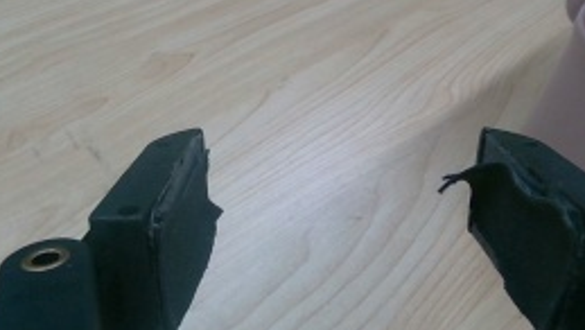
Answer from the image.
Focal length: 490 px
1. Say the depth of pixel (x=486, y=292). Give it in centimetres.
24.3 cm.
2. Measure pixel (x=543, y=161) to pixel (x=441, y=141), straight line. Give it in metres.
0.222 m.
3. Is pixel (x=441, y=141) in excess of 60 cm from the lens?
No.
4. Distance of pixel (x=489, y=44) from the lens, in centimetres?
36.8 cm.
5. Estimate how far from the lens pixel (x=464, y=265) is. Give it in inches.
9.9 in.
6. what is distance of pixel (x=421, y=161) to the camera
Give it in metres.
0.294 m.
